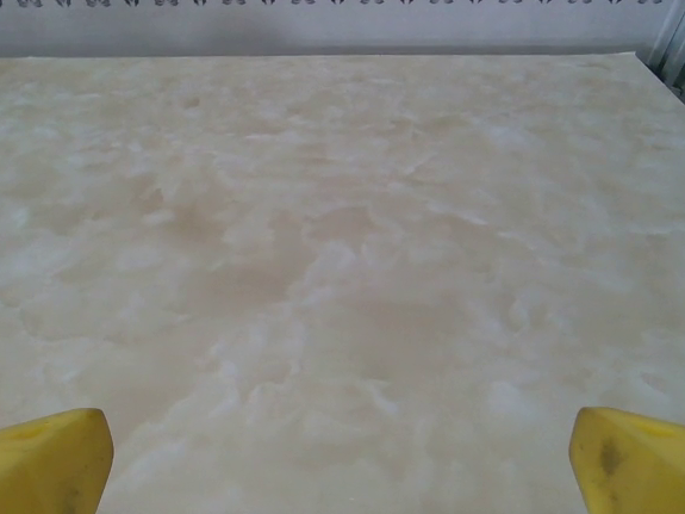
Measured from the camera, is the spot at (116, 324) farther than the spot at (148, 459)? Yes.
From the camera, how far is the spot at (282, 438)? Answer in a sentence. The estimated depth of the spot at (282, 438) from the camera is 178 mm.
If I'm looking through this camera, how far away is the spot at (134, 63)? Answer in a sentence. From the look of it, the spot at (134, 63) is 404 mm from the camera.
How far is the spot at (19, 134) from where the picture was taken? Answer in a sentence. The z-distance from the camera to the spot at (19, 134) is 327 mm.
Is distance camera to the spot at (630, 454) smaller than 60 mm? No.
